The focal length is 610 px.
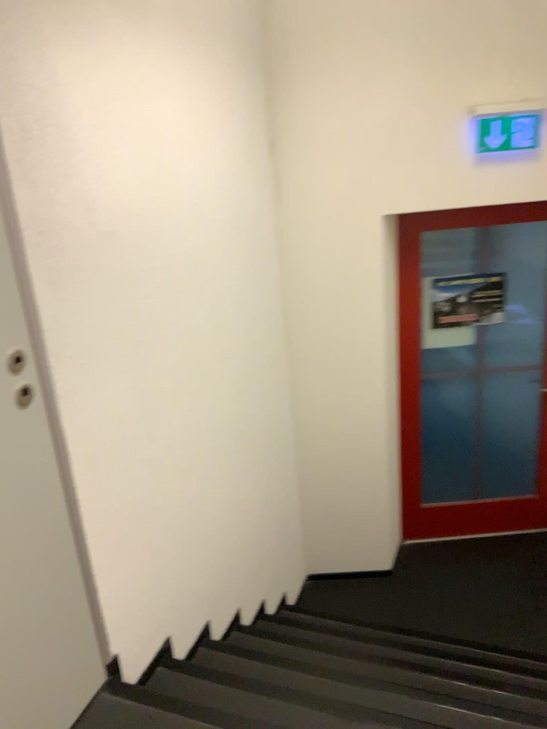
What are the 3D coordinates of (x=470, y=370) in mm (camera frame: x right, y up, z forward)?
(1154, -80, 3568)

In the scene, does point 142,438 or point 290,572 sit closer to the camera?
point 142,438

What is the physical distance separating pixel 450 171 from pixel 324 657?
7.25 feet

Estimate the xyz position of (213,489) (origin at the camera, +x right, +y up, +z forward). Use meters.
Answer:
(-0.22, -0.51, 2.32)

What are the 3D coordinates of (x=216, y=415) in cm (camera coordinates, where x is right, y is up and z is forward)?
(-21, -22, 232)

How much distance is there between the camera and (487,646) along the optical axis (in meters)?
2.82

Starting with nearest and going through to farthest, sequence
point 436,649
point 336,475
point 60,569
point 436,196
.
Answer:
point 60,569
point 436,649
point 436,196
point 336,475

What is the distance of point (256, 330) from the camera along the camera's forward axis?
2662mm

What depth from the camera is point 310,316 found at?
310 centimetres

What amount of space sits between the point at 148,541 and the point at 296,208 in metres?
1.72

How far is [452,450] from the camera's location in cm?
374

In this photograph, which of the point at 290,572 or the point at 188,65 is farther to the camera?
the point at 290,572

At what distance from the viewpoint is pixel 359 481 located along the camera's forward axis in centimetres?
343

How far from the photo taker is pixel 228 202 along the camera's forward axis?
2314 mm

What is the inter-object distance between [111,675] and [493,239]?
2782 millimetres

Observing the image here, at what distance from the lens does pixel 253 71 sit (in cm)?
248

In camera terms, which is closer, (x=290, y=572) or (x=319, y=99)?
(x=319, y=99)

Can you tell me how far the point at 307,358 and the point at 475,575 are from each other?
167 centimetres

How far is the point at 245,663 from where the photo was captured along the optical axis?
219 cm

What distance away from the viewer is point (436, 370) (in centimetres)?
356

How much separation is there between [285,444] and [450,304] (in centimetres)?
124

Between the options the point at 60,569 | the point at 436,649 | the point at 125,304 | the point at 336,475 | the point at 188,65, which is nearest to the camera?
the point at 60,569

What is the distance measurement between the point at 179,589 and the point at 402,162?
82.4 inches
